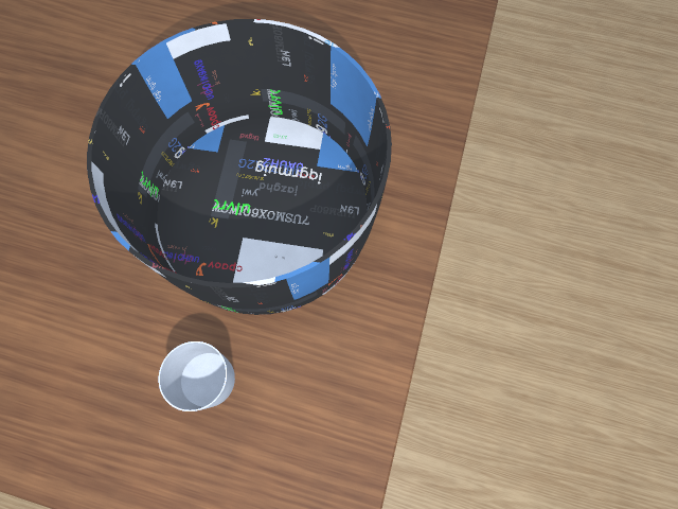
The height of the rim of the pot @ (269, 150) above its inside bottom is 133 millimeters.
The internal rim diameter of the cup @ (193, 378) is 56 millimeters.
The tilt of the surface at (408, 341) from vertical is 90°.
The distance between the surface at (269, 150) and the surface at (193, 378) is 251 millimeters.
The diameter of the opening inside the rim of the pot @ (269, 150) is 234 millimeters.
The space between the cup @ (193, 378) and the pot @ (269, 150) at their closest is 34 millimeters.
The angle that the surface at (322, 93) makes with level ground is 87°.
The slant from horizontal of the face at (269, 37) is 90°.
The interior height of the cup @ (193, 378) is 51 millimeters.
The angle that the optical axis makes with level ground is 72°.
